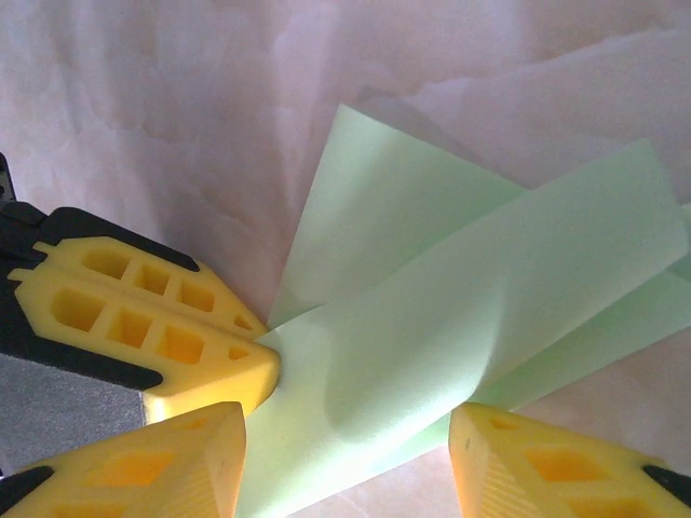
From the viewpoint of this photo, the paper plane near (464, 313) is 8.2 cm away.
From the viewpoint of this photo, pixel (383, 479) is 11.2 cm away.
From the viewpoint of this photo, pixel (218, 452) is 7.6 cm away.
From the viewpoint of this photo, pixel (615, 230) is 7.0 cm away.
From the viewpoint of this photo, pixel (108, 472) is 6.7 cm away.
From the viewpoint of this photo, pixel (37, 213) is 10.7 cm away.
